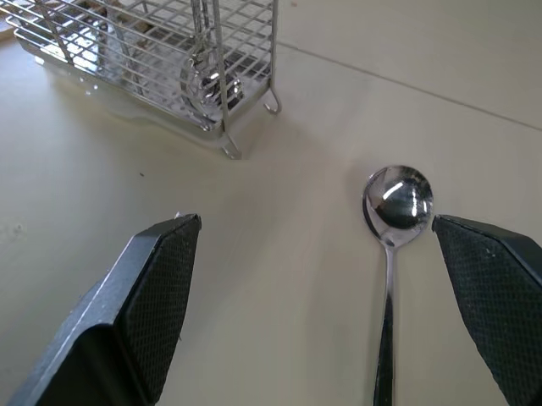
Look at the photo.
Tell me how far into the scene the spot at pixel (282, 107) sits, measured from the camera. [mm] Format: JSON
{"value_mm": 270}
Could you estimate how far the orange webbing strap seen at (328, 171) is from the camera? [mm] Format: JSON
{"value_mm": null}
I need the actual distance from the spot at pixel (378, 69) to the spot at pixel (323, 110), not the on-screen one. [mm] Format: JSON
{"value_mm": 83}
